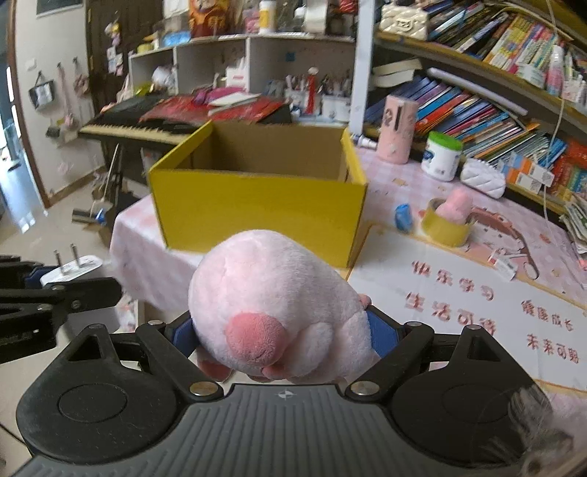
- camera depth of the pink carton at [398, 127]: 0.559 metres
- point-to-point distance the pink plush at [272, 294]–the green lid at [445, 141]: 0.628 metres
- the pink plush at [272, 294] vs the green lid at [445, 141] farther: the green lid
- which nearer point [397, 32] vs point [157, 74]: point [397, 32]
- depth order point [233, 288] vs point [236, 110] - farther: point [236, 110]
- point [269, 256] vs point [500, 138] closest: point [269, 256]
- estimated 3D distance, the pink carton at [398, 127] to point [236, 110]: 0.437 metres
- point [410, 218] depth (from camera): 0.395 metres
